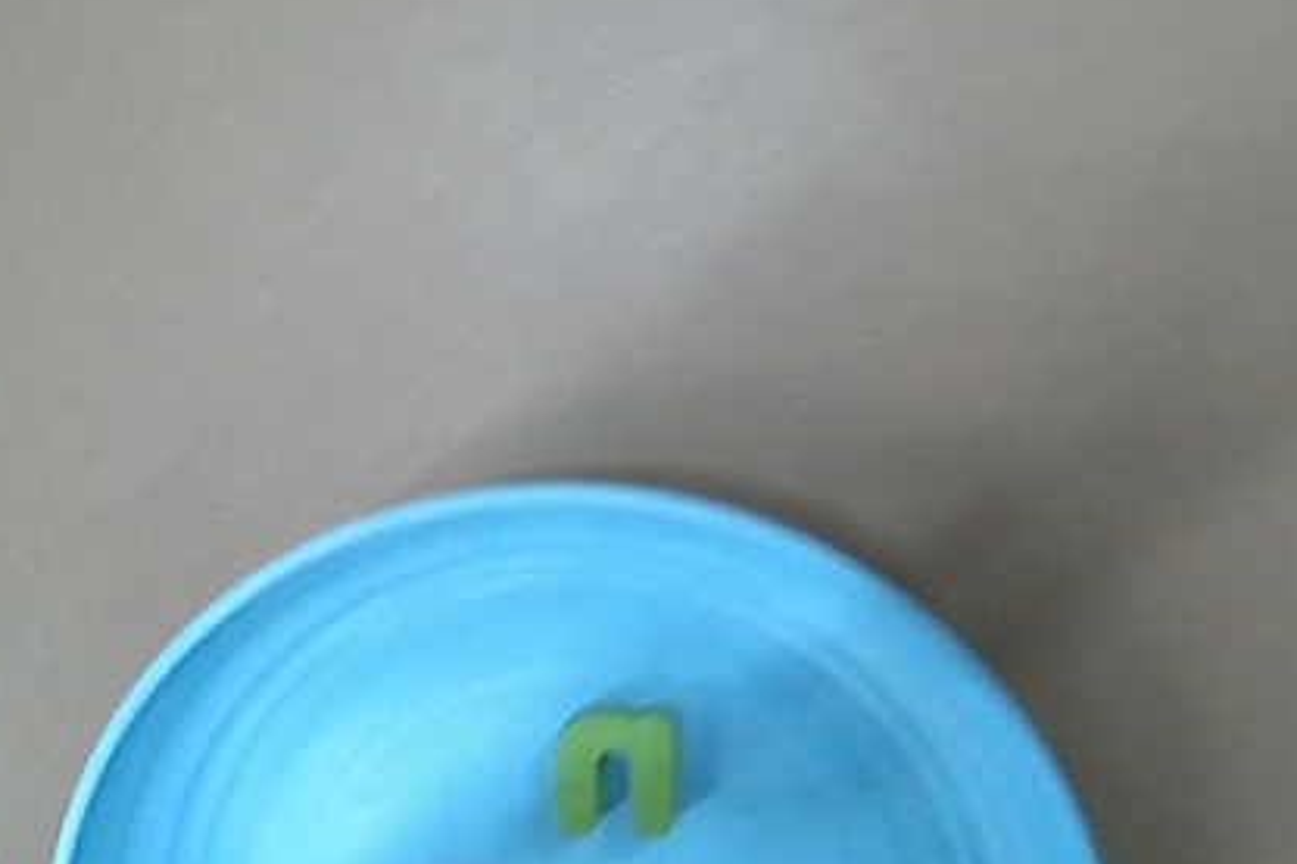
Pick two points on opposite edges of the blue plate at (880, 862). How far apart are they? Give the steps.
True size: about 17.8 cm
Opposite edges: (90, 763), (1079, 825)
Apparent size = sqrt((1079 - 90)^2 + (825 - 763)^2) = 991 px
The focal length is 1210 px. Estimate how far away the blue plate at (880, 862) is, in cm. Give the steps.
Depth = focal length * true size / apparent size = 1210 * 17.8 / 991 = 21.7 cm
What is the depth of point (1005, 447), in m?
0.224
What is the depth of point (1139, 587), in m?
0.226
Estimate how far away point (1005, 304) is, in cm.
22.1
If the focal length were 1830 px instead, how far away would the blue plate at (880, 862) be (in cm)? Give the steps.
Depth = focal length * true size / apparent size = 1830 * 17.8 / 991 = 32.9 cm
